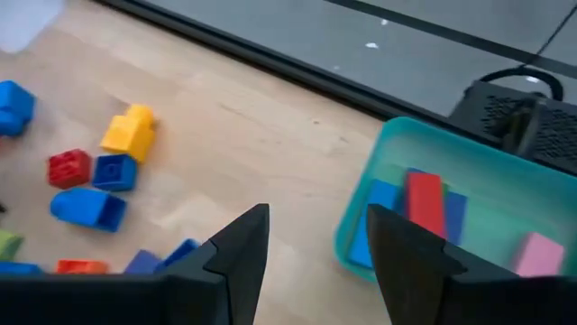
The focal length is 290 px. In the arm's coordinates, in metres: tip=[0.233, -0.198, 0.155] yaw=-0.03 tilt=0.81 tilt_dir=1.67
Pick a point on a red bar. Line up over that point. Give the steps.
Red bar: at (424, 203)
Going straight down, the gripper lands at: (327, 264)
Error right in the picture ~ 0.078 m
Error up in the picture ~ 0.039 m
Picture right, in the arm's axes = (cos(yaw), sin(yaw)) = (cos(-0.03), sin(-0.03)) = (1.000, -0.030)
Picture up, in the arm's axes = (-sin(yaw), cos(yaw)) = (0.030, 1.000)
Move = error right * picture right + error up * picture up = 0.078 * (1.000, -0.030) + 0.039 * (0.030, 1.000) = (0.079, 0.037) m
Target = tip + move = (0.233, -0.198) + (0.079, 0.037) = (0.312, -0.161) m
Length of the move = sqrt(0.079**2 + 0.037**2) = 0.087 m
Lined up already (within 0.02 m)? 0.087 >= 0.02, so no
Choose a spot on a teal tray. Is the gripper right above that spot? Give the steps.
Teal tray: at (491, 248)
Going straight down, the gripper lands at: (327, 264)
Error right in the picture ~ 0.141 m
Error up in the picture ~ 0.011 m
Picture right, in the arm's axes = (cos(yaw), sin(yaw)) = (cos(-0.03), sin(-0.03)) = (1.000, -0.030)
Picture up, in the arm's axes = (-sin(yaw), cos(yaw)) = (0.030, 1.000)
Move = error right * picture right + error up * picture up = 0.141 * (1.000, -0.030) + 0.011 * (0.030, 1.000) = (0.141, 0.007) m
Target = tip + move = (0.233, -0.198) + (0.141, 0.007) = (0.374, -0.191) m
Length of the move = sqrt(0.141**2 + 0.007**2) = 0.141 m
Lined up (within 0.02 m)? 0.141 >= 0.02, so no
